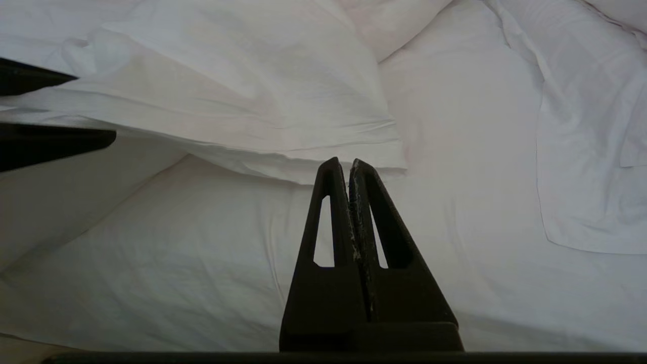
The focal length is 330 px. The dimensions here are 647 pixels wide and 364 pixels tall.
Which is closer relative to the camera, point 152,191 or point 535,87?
point 152,191

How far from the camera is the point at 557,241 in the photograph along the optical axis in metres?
0.313

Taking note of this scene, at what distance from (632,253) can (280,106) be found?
35.9cm

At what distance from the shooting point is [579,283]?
0.290 metres

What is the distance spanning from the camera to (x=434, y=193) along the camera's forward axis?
355mm

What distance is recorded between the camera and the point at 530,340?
0.282m

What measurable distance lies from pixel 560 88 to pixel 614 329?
0.325m

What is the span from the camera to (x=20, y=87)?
0.209 metres

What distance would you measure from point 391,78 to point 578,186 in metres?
0.306

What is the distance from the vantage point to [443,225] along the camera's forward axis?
330 millimetres

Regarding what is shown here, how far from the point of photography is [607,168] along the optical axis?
35.4 cm

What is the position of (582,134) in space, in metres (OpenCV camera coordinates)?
(0.311, -0.059, 0.393)

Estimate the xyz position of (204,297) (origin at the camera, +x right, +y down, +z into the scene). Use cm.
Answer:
(-12.9, 12.1, 34.6)

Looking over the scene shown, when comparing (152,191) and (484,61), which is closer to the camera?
(152,191)

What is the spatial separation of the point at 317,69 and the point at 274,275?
0.219 m

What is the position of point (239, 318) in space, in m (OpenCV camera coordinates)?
(-0.090, 0.141, 0.340)

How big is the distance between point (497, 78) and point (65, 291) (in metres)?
0.664

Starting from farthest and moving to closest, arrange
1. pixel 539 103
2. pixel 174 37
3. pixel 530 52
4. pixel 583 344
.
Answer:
pixel 530 52 > pixel 539 103 > pixel 174 37 > pixel 583 344

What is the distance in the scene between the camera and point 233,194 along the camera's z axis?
366mm

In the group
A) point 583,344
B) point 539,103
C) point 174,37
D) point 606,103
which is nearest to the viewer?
point 583,344

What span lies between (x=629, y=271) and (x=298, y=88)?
35.5 cm

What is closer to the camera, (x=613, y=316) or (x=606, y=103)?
(x=613, y=316)

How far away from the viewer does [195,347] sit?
373 millimetres
